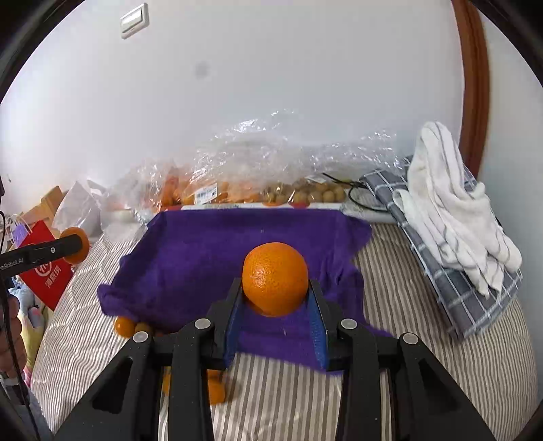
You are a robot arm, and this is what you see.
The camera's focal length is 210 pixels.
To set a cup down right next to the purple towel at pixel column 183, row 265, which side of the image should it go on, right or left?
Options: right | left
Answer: left
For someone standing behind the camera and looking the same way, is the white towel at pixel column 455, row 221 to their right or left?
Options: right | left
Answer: right
